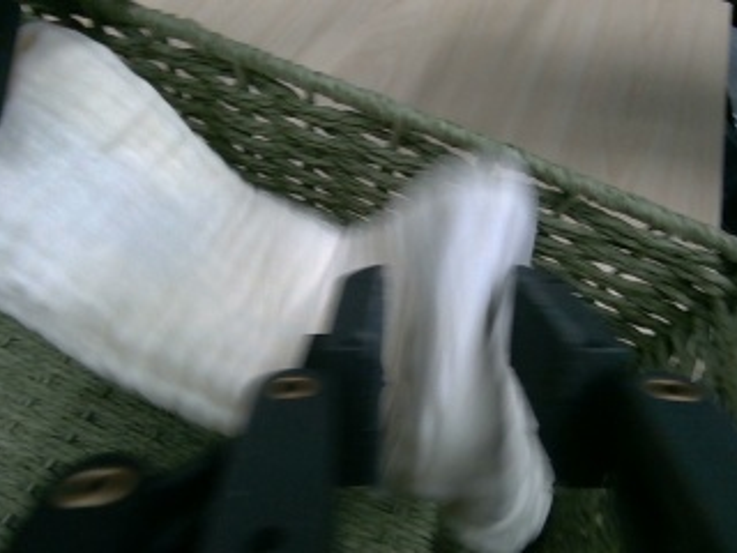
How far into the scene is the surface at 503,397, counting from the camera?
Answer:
10.5 cm
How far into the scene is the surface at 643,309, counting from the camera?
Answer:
16.1 cm
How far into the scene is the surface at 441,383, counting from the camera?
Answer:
10.2 cm
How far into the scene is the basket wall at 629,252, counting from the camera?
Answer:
14.6 cm
